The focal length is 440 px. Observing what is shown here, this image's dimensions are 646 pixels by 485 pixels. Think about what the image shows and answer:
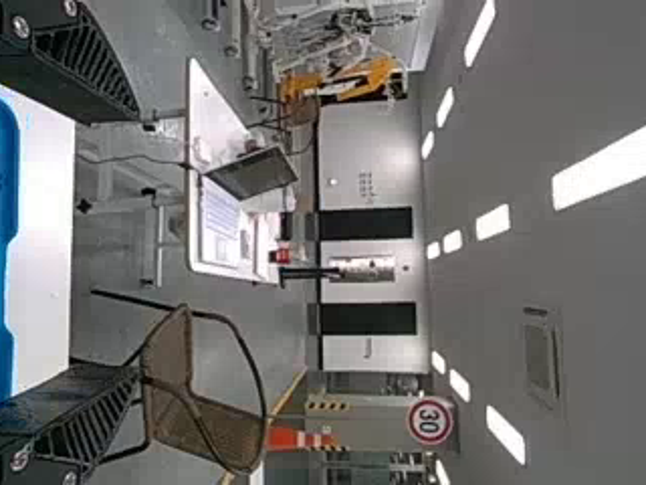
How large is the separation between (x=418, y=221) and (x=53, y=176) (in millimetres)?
8466

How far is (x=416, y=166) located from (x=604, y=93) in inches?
217.95

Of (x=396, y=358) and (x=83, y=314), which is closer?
(x=83, y=314)

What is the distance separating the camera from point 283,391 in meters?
6.309

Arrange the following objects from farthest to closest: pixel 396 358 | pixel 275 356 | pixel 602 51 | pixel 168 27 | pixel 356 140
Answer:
pixel 396 358, pixel 356 140, pixel 275 356, pixel 602 51, pixel 168 27

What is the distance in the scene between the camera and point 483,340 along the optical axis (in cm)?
577.5

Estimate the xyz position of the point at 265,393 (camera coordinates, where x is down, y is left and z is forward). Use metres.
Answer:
(1.813, 0.699, 5.254)

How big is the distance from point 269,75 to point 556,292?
3.963 meters

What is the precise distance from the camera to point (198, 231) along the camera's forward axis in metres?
1.166

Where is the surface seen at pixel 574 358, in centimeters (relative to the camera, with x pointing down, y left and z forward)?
(89.0, -191.9, 344.7)

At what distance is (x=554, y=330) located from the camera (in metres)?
3.721

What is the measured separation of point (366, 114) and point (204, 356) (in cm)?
623.8

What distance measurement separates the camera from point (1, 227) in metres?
0.369

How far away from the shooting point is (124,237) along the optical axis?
2.096 metres

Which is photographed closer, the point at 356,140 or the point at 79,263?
the point at 79,263

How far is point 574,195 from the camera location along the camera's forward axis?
10.574ft

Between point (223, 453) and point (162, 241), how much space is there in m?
1.152

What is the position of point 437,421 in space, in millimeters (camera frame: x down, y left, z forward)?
(1850, -1172, 4596)

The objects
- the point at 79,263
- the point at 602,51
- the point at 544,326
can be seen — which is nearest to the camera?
the point at 79,263

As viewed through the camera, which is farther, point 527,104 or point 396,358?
point 396,358

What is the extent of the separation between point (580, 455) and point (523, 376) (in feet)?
3.614

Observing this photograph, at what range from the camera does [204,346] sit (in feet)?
11.167

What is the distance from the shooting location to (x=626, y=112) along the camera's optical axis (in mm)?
2707
